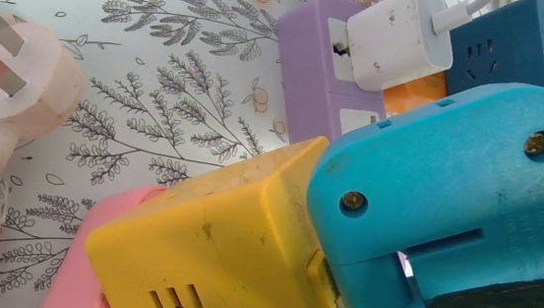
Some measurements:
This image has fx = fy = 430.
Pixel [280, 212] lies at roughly 9.5 cm from the camera.
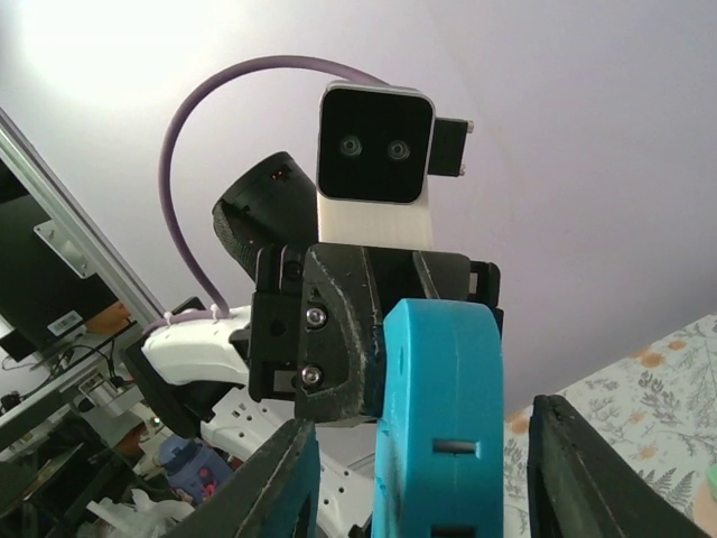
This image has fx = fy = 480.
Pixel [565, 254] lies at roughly 68.8 cm from the camera.
